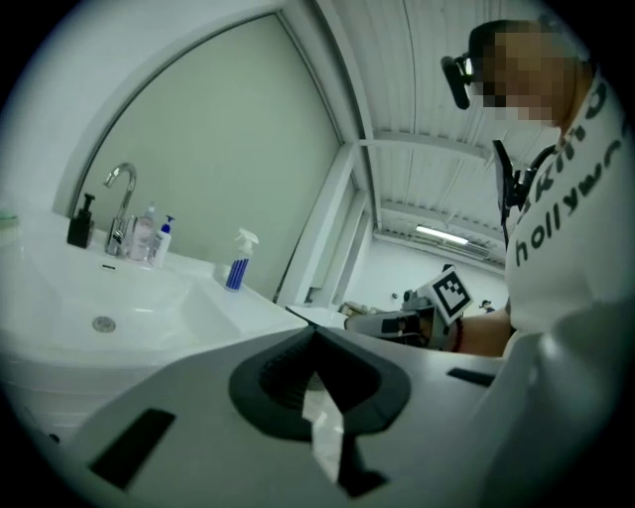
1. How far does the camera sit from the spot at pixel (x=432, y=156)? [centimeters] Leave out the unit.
151.7
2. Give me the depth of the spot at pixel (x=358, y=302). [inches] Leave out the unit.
155.4
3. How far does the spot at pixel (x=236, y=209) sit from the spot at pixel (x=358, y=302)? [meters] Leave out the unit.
3.882
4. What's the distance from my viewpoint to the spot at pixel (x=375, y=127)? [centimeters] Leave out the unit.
152.1
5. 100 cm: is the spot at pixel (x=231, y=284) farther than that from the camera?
No
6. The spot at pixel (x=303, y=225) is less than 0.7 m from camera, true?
No
